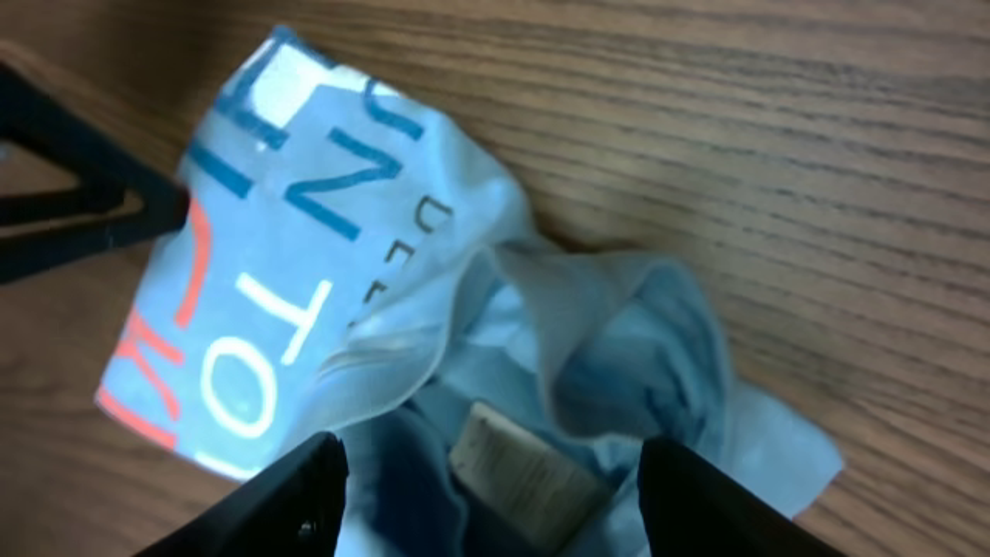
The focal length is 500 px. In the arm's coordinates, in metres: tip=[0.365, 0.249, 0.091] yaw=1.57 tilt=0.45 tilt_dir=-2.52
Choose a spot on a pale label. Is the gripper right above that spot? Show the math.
Pale label: at (518, 455)
Going straight down, the gripper lands at: (539, 385)
Error right in the image: about -0.005 m
Error up in the image: about -0.020 m
Image right, in the arm's axes = (cos(yaw), sin(yaw)) = (cos(1.57), sin(1.57)) = (0.001, 1.000)
Image up, in the arm's axes = (-sin(yaw), cos(yaw)) = (-1.000, 0.001)
Move = error right * image right + error up * image up = -0.005 * (0.001, 1.000) + (-0.020) * (-1.000, 0.001) = (0.020, -0.005) m
Goal = tip + move = (0.365, 0.249) + (0.020, -0.005) = (0.385, 0.244) m
Distance to move = sqrt(0.020^2 + (-0.005)^2) = 0.021 m
Lined up (within 0.02 m)? 0.021 >= 0.02, so no
